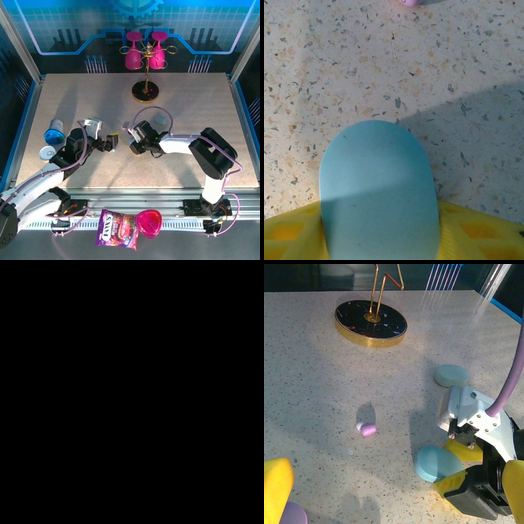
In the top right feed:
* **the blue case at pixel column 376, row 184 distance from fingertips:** 0.027 m
